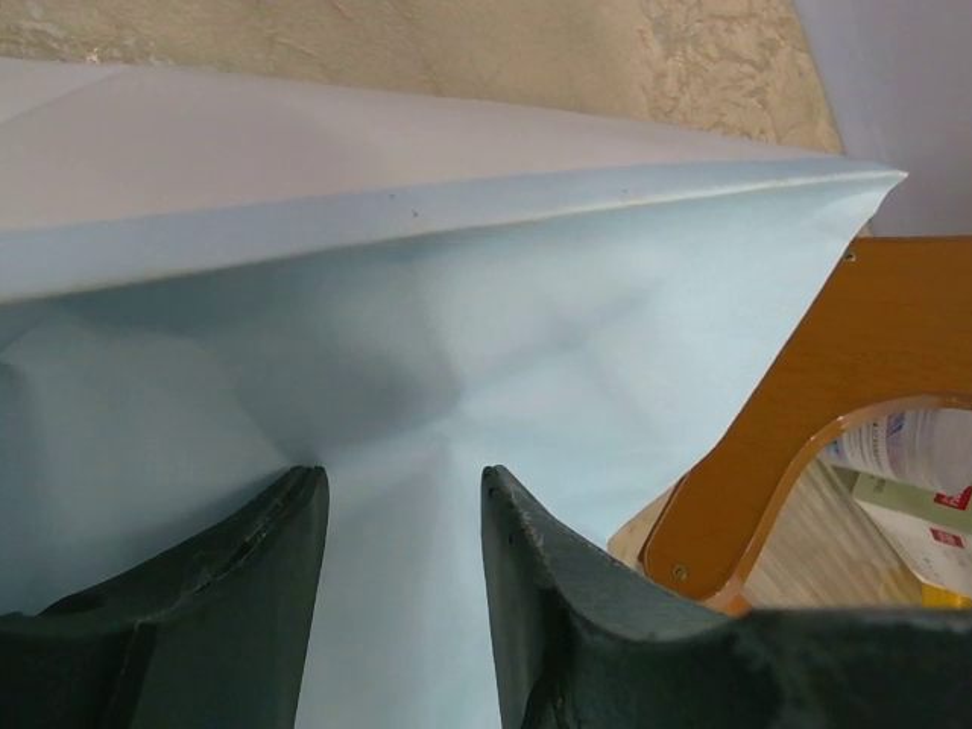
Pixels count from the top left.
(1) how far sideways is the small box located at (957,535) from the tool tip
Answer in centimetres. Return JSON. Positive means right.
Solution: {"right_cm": 25.5}
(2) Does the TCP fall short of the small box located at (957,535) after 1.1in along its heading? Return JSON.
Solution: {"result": true}
